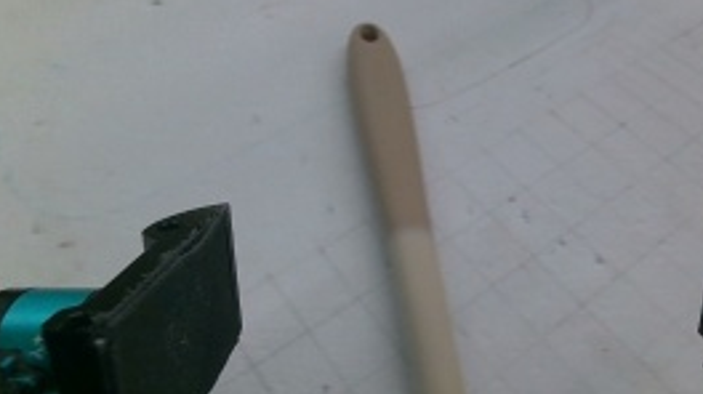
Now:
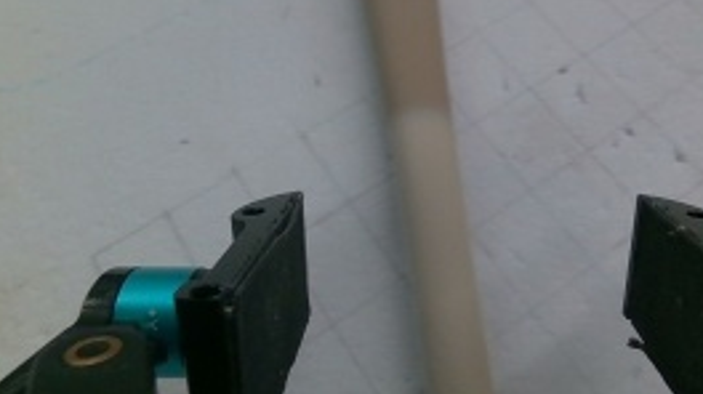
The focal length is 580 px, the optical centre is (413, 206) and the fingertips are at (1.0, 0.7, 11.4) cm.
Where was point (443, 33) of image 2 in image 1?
[423, 172]
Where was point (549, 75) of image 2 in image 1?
[502, 203]
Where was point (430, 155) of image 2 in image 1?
[417, 259]
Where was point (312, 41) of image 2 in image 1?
[326, 179]
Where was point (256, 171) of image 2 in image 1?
[286, 276]
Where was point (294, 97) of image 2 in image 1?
[313, 220]
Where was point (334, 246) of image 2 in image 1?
[347, 330]
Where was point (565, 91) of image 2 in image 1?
[514, 214]
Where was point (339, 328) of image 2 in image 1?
[354, 392]
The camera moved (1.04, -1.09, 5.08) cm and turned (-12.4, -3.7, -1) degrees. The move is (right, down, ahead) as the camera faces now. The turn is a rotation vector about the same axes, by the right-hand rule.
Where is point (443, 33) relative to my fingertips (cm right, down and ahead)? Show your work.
Same point in image 1: (423, 172)
Lens distortion: small
Without the rotation = (423, 172) rotated by (12.4, 3.7, 1) degrees = (464, 43)
Disparity in x = 464 - 443 = 21 px
Pixels from centre = 464 - 413 = 51 px
Depth = (focal length * move right - pixels from centre * move ahead) / disparity = (580 * 1.04 - 51 * 5.08) / 21 = (603.2 - 259.08) / 21 = 344.12 / 21 = 16.4 cm
Right of the camera = (x - centre x) * depth / focal length = (443 - 413) * 16.4 / 580 = 0.8 cm
Down from the camera = (y - centre y) * depth / focal length = (33 - 206) * 16.4 / 580 = -4.9 cm
From the fingertips = (right, down, depth) - fingertips = (0.8, -4.9, 16.4) - (1.0, 0.7, 11.4) = (-0.2, -5.6, 5.0) cm
If I closed now, would that point be between the fingertips? no
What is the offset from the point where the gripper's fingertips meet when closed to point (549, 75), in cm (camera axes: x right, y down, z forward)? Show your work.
Same point in image 1: (502, 203)
Lens distortion: small
Without the rotation = (502, 203) rotated by (12.4, 3.7, 1) degrees = (545, 76)
Disparity in x = 545 - 549 = -4 px, too small to triangulate
Estimated depth ≈ 16.1 cm
Right of the camera = (x - centre x) * depth / focal length = (549 - 413) * 16.1 / 580 = 3.8 cm
Down from the camera = (y - centre y) * depth / focal length = (75 - 206) * 16.1 / 580 = -3.6 cm
From the fingertips = (right, down, depth) - fingertips = (3.8, -3.6, 16.1) - (1.0, 0.7, 11.4) = (2.8, -4.3, 4.7) cm
If I closed now, would that point be between the fingertips? no
